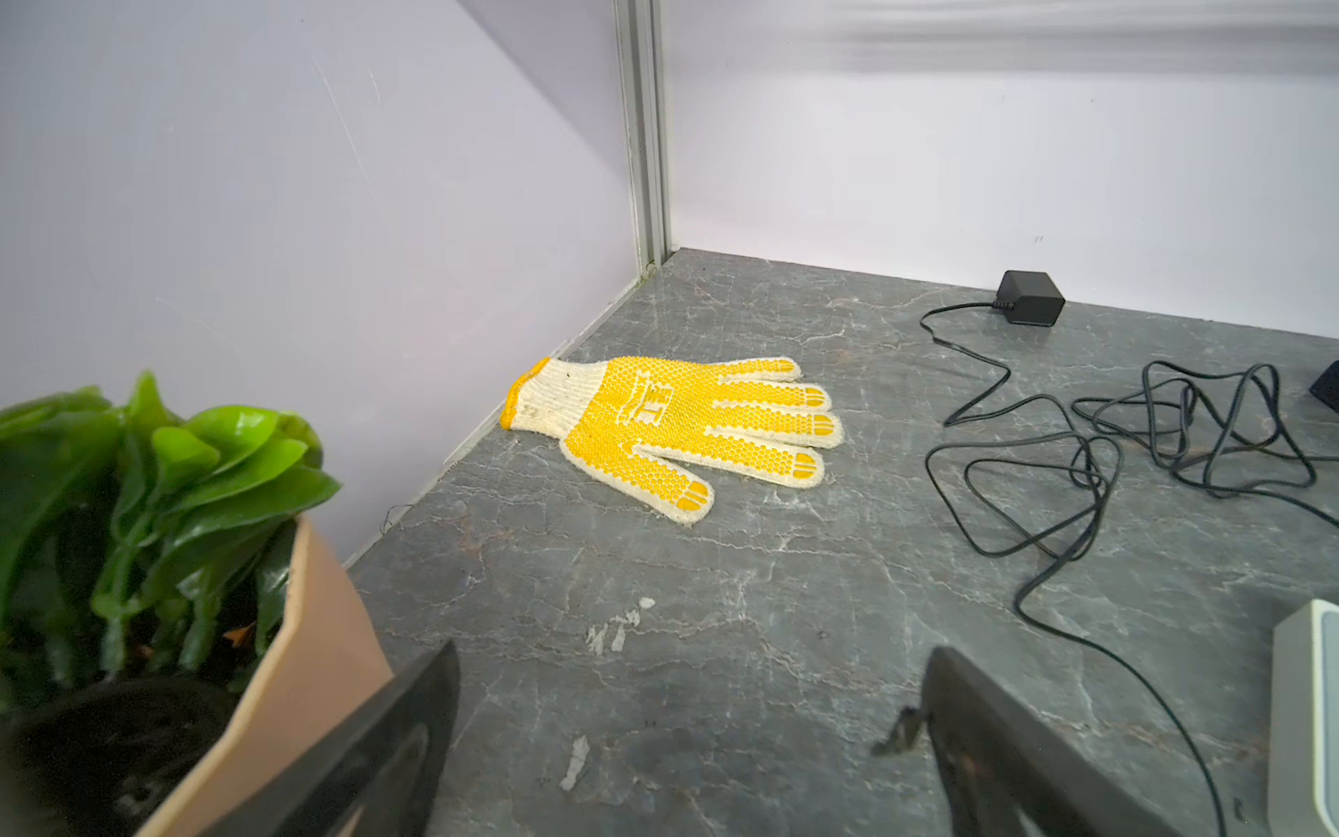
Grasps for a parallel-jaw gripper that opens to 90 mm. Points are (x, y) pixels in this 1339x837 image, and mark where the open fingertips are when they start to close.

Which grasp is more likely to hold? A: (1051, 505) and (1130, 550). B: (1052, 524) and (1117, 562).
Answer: A

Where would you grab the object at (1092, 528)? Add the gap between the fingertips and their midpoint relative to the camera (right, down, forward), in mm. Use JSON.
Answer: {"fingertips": [[1064, 517], [1114, 543]], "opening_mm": 23, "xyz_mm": [219, 59, 251]}

